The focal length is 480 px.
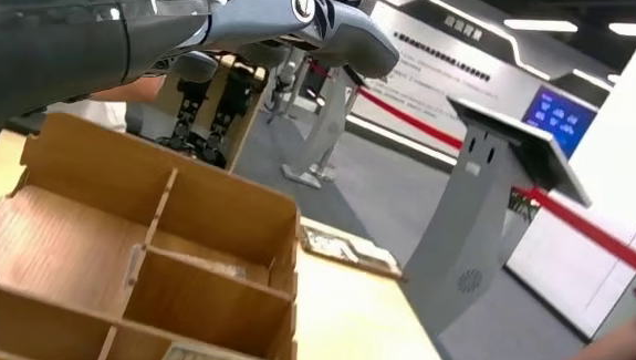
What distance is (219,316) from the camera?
0.301 metres

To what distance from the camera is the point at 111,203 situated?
1.104ft

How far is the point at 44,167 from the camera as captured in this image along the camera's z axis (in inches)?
12.54

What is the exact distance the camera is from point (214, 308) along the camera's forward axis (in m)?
0.298

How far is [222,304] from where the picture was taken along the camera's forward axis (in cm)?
29.8

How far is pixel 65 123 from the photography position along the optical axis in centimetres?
31.0
